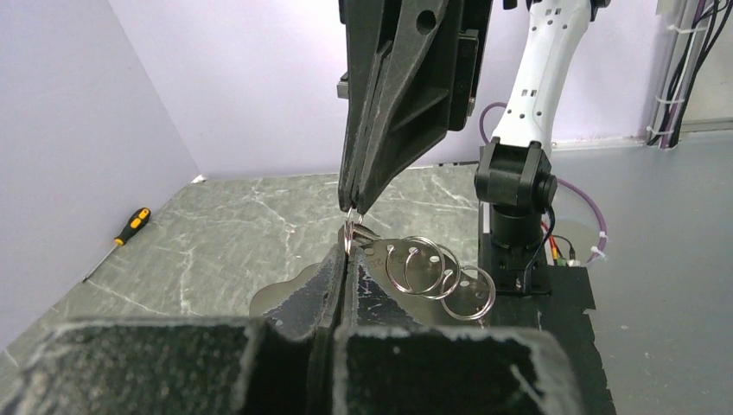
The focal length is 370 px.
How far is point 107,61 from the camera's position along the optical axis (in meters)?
0.74

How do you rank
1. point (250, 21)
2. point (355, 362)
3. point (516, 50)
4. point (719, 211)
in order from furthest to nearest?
point (250, 21), point (516, 50), point (719, 211), point (355, 362)

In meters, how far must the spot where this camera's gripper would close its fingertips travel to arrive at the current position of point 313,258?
0.46

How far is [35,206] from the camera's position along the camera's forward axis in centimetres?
62.1

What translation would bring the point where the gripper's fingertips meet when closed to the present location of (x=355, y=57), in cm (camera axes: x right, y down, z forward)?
(0.2, -8.2, 0.8)

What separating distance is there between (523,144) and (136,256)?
2.299 ft

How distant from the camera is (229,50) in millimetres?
757

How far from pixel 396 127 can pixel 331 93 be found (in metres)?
0.64

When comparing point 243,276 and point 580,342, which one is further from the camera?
point 243,276

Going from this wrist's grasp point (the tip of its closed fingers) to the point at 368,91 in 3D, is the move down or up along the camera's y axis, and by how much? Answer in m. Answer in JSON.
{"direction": "up", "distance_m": 0.067}

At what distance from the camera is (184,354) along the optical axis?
32 mm

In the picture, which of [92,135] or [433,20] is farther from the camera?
[92,135]

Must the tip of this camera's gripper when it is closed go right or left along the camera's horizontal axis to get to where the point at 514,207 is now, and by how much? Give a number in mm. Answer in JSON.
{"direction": "right", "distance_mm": 183}

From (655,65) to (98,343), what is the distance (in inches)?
31.32

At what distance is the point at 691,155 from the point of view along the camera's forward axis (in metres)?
0.60

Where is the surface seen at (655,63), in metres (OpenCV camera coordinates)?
(0.473, -0.239, 0.601)

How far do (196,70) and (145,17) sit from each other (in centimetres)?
13.3

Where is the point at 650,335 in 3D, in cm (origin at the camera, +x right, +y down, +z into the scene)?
(28.9, 12.8, 37.5)

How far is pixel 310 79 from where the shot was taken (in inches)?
29.70

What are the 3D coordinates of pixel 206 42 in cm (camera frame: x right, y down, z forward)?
(-32.6, -34.2, 75.7)

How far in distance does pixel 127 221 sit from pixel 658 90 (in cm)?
102.2

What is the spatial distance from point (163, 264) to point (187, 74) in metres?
0.42

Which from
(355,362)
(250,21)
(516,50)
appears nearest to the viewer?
(355,362)

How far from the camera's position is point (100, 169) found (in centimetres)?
72.8

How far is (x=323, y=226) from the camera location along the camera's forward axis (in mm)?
658

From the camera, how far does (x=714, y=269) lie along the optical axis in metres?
0.42

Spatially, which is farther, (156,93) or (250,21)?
(156,93)
